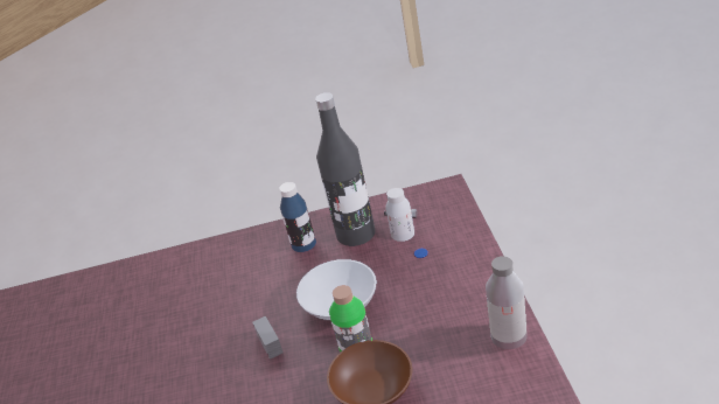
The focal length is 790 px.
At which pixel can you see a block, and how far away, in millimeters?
(267, 338), 1278 millimeters

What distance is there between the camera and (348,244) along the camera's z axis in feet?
4.85

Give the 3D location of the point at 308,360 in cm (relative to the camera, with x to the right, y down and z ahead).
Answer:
(-8.2, 25.6, 127.0)

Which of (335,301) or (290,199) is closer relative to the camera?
(335,301)

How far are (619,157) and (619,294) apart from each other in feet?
2.03

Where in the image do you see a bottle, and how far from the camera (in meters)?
[505,305], 1.162 meters

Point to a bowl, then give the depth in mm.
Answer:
(369, 375), 1219 mm

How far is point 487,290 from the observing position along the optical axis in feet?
3.85

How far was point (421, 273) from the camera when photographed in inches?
54.57

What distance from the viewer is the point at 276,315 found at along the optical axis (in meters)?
1.36

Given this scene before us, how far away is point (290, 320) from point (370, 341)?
183 millimetres

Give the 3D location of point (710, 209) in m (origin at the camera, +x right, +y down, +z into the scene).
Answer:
(0.991, 0.022, 2.285)

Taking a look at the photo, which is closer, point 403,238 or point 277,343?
point 277,343

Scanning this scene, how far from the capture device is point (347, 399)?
1.18m

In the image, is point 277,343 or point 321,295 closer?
point 277,343

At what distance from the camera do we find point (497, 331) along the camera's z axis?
47.37 inches

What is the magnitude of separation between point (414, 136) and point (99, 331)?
166.5 cm

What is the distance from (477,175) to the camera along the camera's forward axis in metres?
2.60

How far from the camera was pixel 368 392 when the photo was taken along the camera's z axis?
3.912 ft

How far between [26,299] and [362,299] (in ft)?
2.25
